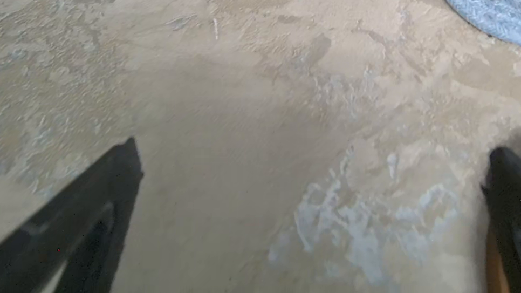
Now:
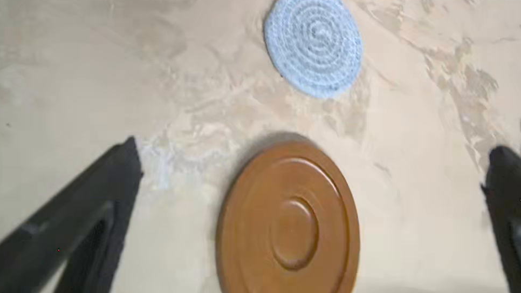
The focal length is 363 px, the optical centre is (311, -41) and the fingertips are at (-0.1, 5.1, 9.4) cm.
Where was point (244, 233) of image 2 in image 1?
out of view
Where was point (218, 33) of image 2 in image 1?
[366, 7]
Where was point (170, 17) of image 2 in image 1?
[292, 9]
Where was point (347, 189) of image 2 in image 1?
out of view
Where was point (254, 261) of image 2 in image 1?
out of view
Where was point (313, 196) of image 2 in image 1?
out of view
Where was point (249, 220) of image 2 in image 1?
out of view
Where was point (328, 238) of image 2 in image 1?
out of view
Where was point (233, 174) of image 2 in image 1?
[483, 223]
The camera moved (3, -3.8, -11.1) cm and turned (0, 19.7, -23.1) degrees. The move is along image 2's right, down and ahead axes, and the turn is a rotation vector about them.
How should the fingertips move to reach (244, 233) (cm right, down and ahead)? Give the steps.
Match in image 1: out of view, so can't triangulate
Depth ~ 24.1 cm
Right of the camera ~ -4.5 cm
Down from the camera ~ 17.0 cm
Offset = (right, down, depth) - fingertips = (-4.5, 17.0, 24.1) - (-0.1, 5.1, 9.4) = (-4.4, 11.9, 14.7) cm
If I closed now, would that point be between the fingertips? no
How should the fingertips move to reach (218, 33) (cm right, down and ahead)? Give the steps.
Match in image 1: (366, 7)
Lens distortion: small, but non-square pixels can throw off triangulation
Depth ~ 30.9 cm
Right of the camera ~ -8.0 cm
Down from the camera ~ 5.9 cm
Offset = (right, down, depth) - fingertips = (-8.0, 5.9, 30.9) - (-0.1, 5.1, 9.4) = (-7.9, 0.8, 21.5) cm
If I closed now, would that point be between the fingertips? no
